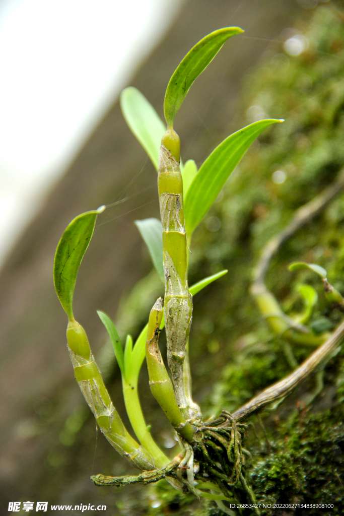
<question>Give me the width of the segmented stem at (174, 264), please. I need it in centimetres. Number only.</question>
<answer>0.4</answer>
